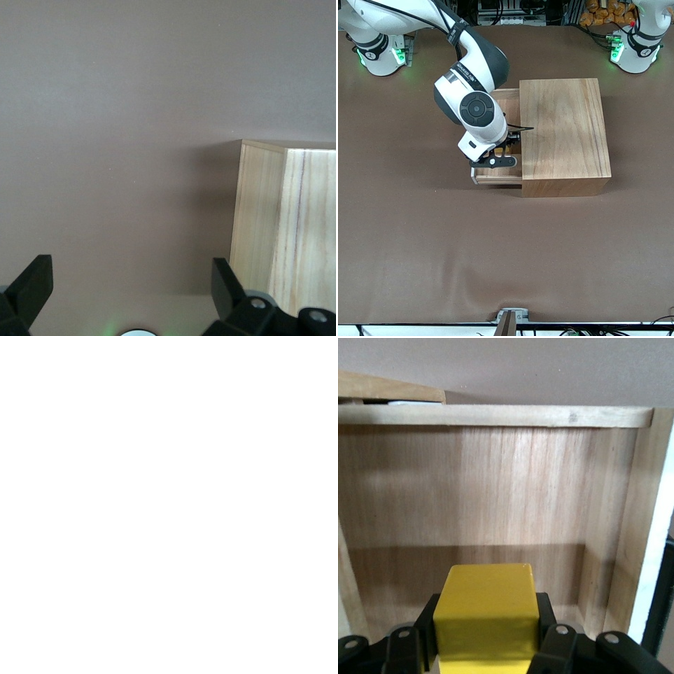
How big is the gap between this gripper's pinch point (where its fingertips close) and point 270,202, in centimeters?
39.5

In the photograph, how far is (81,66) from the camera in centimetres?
59.8

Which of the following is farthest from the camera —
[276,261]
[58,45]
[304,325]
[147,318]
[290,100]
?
[147,318]

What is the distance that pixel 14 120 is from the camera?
1.984ft

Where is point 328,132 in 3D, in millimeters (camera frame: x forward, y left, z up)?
(667, -379, 84)

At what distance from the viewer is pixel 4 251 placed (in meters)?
0.653

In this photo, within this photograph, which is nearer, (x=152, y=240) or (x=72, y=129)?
(x=72, y=129)

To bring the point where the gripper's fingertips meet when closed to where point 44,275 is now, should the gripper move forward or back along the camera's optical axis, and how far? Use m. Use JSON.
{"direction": "back", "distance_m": 0.025}

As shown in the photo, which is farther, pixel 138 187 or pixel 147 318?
pixel 147 318

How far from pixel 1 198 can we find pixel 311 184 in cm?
66.4

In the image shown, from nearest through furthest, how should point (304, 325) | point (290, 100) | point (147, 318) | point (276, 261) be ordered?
point (304, 325), point (276, 261), point (290, 100), point (147, 318)

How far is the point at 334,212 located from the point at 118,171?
0.438 meters

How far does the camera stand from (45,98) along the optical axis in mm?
603

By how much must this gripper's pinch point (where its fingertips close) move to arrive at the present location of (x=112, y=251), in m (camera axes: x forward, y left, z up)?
(0.513, 0.119, -0.148)

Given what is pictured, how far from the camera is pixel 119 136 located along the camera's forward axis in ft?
2.068

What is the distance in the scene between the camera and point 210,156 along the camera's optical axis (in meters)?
0.654

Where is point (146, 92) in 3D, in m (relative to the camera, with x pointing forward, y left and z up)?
(0.618, 0.049, 0.171)

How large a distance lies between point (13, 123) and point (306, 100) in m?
0.683

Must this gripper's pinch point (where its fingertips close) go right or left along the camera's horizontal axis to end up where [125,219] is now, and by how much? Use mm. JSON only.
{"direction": "left", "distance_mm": 85}

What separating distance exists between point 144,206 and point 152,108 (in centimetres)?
23.4

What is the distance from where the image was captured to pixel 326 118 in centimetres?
66.1

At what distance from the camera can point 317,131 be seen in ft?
2.178

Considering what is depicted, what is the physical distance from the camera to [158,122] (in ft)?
2.072

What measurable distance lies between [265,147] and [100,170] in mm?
364

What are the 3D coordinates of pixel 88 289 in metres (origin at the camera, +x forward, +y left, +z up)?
(0.687, 0.207, -0.316)

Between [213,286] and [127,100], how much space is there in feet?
1.708

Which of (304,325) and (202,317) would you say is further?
(202,317)
